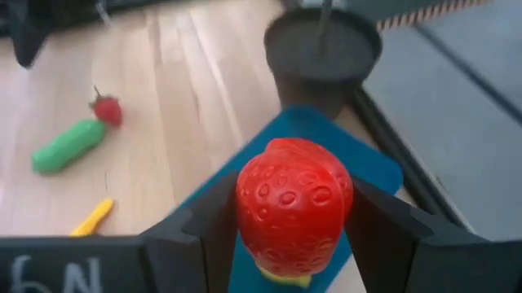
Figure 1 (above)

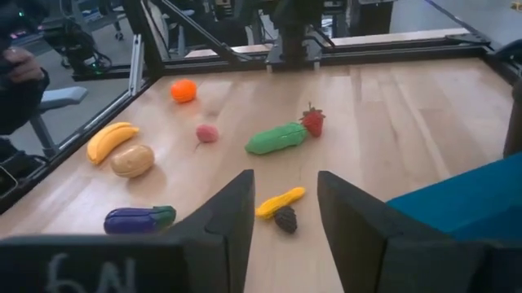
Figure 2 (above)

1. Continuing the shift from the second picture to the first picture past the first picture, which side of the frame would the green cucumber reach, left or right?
Left
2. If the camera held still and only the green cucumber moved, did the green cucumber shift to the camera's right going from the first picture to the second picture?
Yes
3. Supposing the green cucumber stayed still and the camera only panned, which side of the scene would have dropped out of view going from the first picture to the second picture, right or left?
Right
